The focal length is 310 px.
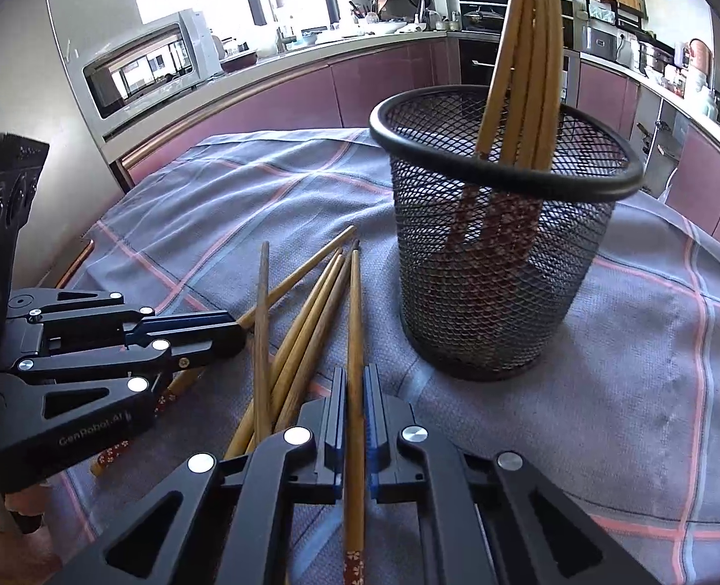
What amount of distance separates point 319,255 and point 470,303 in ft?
0.35

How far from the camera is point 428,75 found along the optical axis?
1.50 metres

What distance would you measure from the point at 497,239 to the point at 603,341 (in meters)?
0.11

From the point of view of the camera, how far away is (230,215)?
0.769 feet

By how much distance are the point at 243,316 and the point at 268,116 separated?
0.74 meters

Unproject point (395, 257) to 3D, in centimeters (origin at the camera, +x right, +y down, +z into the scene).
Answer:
(2.0, -2.0, 17.5)

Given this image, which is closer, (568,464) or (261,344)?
(568,464)

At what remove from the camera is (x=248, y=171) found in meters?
0.28

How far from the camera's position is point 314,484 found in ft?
0.21

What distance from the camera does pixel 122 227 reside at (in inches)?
10.82

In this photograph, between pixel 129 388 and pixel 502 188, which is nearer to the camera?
pixel 502 188

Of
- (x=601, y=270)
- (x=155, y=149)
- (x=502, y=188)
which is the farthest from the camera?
(x=155, y=149)

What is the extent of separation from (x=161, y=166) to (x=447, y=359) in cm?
64.8

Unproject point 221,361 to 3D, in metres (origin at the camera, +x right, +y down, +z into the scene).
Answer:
(-0.072, 0.036, 0.147)

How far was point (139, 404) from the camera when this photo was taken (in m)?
0.08

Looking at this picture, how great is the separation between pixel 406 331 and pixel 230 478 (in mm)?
100

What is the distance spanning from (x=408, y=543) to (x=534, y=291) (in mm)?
97

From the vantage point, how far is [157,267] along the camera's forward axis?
209mm

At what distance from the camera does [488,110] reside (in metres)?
0.10

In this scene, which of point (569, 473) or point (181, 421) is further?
point (181, 421)

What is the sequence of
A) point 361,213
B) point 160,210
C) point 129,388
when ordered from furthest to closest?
point 160,210 > point 361,213 > point 129,388

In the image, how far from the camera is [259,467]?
0.206ft

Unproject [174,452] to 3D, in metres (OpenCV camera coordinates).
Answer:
(-0.090, 0.077, 0.115)
